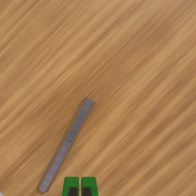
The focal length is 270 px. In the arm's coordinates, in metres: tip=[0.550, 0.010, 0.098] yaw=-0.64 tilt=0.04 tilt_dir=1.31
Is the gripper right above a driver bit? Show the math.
Driver bit: at (66, 144)
Where the gripper would land: (81, 157)
Gap right in the image ≈ -0.011 m
Gap up in the image ≈ 0.011 m
Image right, in the arm's axes = (cos(yaw), sin(yaw)) = (cos(-0.64), sin(-0.64)) = (0.802, -0.597)
Image up, in the arm's axes = (-sin(yaw), cos(yaw)) = (0.597, 0.802)
Move = gap right · image right + gap up · image up = -0.011 · (0.802, -0.597) + 0.011 · (0.597, 0.802) = (-0.002, 0.015) m
Target = tip + move = (0.550, 0.010) + (-0.002, 0.015) = (0.548, 0.025) m
Distance to move = √((-0.002)² + 0.015²) = 0.015 m
Lined up (within 0.02 m)? 0.015 < 0.02, so yes
